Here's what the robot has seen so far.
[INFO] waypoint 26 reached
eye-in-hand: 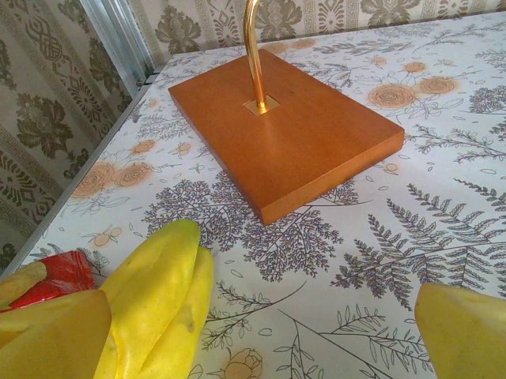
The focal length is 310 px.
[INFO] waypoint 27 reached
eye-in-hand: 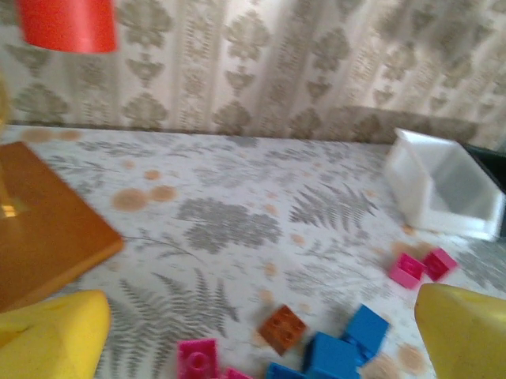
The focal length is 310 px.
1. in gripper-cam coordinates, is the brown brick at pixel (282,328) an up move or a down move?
down
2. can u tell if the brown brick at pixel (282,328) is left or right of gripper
right
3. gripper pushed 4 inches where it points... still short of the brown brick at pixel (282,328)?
yes
